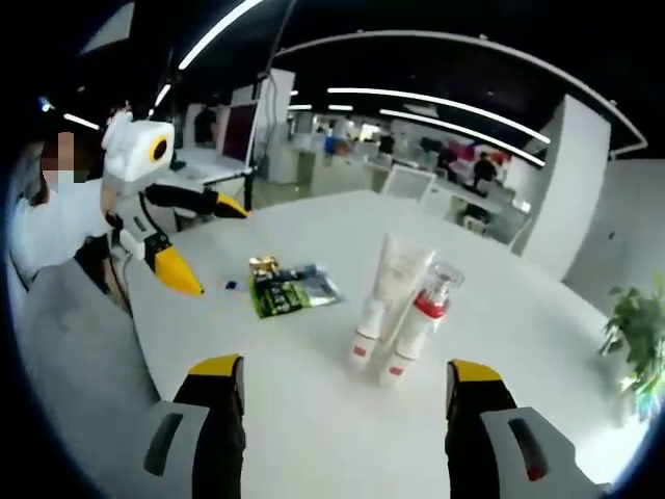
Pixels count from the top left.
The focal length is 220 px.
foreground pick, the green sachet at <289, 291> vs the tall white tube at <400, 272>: The tall white tube
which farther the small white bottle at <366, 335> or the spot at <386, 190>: The spot at <386, 190>
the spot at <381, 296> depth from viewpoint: 25.9 centimeters
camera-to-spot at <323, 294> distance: 40.1 centimeters
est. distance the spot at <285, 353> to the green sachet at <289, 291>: 13.4 centimeters
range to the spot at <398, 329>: 26.2 centimeters
